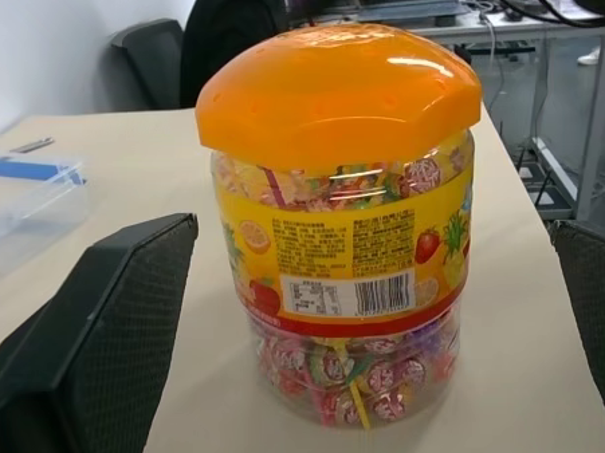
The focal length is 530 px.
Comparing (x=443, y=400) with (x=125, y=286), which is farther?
(x=443, y=400)

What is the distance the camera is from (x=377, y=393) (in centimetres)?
26.7

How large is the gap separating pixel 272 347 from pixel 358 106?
0.140 metres

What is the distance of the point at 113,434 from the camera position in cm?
6.9

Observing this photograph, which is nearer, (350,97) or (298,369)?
(350,97)

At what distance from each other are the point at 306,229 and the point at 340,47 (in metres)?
0.077

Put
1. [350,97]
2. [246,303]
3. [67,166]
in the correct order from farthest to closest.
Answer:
[67,166]
[246,303]
[350,97]

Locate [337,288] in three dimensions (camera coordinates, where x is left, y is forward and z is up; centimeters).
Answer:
(-1.5, 22.6, -2.6)

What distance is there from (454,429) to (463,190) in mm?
147

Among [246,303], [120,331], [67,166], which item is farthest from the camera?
[67,166]

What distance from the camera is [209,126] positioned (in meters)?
0.219

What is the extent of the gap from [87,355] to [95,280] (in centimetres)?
1.1

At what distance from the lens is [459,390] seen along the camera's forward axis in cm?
31.2

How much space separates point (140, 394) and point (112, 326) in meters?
0.014

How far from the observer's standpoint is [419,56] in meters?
0.211

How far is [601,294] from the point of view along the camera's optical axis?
81 mm

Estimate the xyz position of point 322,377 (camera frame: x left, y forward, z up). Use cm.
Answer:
(-1.0, 26.8, -7.5)

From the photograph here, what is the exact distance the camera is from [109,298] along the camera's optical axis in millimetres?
68

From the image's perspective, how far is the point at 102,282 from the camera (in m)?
0.070

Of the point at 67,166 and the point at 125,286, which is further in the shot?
the point at 67,166

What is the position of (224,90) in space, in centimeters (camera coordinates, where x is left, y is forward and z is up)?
(3.2, 21.8, 5.6)

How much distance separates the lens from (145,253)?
7.8 centimetres
